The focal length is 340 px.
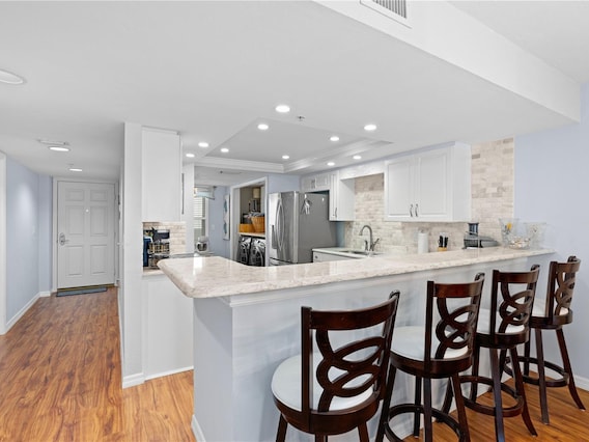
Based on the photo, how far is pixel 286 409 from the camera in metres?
1.27

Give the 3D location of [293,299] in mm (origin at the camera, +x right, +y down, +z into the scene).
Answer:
(-2, 389, 1676)

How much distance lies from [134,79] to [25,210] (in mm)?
4582

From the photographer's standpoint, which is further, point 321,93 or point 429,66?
point 321,93

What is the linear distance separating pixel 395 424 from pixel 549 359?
1.84 metres

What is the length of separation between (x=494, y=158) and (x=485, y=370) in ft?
6.52

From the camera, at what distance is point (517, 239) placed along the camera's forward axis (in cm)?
292

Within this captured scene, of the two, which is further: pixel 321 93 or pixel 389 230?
pixel 389 230

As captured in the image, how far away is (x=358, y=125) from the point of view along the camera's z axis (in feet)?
9.13

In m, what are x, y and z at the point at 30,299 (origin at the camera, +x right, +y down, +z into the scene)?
(-4.15, 1.23, 5.35)

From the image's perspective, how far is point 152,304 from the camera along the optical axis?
2950mm

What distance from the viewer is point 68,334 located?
4.03 metres

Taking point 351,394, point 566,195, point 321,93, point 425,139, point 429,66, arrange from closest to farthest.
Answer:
point 351,394 → point 429,66 → point 321,93 → point 566,195 → point 425,139

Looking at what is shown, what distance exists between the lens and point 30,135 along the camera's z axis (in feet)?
10.3

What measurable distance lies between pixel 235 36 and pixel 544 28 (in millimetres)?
1770

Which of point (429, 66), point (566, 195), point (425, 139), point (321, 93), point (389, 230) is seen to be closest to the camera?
point (429, 66)

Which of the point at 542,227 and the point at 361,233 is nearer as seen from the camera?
the point at 542,227

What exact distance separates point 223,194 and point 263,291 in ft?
25.5

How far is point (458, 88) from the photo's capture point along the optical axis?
79.1 inches

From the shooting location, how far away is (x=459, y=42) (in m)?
1.74

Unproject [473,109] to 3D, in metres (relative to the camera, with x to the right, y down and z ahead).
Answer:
(1.27, -0.79, 2.38)

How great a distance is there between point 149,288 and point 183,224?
1.31m

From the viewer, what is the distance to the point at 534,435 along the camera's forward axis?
2.09 metres
